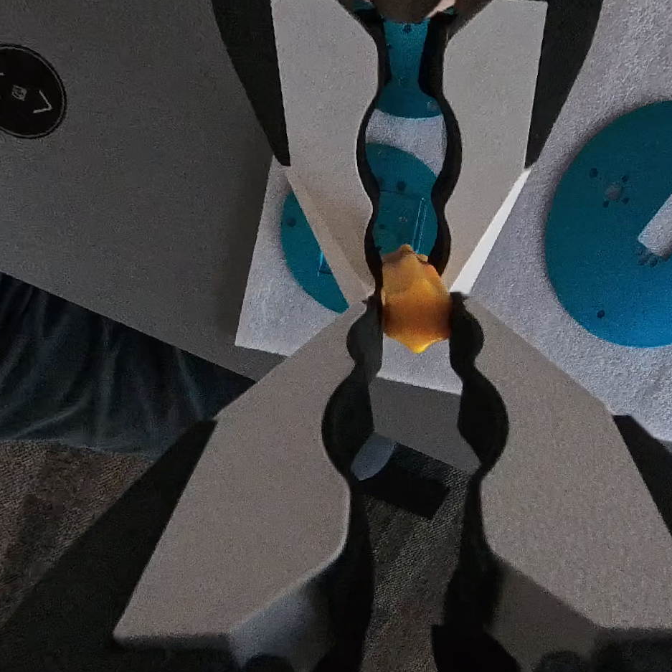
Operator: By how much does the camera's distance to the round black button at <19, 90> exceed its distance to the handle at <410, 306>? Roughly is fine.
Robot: 12 cm
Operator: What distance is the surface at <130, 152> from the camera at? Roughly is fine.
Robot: 27 cm
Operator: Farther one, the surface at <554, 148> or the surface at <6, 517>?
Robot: The surface at <6, 517>
